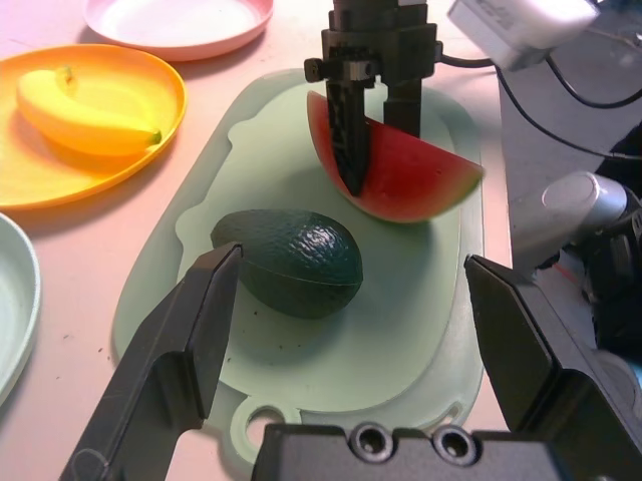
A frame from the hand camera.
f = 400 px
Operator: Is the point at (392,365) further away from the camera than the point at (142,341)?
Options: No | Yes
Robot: Yes
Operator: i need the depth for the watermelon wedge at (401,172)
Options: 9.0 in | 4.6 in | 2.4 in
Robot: 9.0 in
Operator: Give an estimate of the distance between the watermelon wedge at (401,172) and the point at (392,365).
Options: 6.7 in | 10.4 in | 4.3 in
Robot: 4.3 in
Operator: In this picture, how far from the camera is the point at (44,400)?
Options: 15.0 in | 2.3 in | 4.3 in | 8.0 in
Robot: 8.0 in
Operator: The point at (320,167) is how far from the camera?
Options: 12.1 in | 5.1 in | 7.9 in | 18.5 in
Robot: 12.1 in
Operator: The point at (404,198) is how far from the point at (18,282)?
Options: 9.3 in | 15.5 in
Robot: 9.3 in
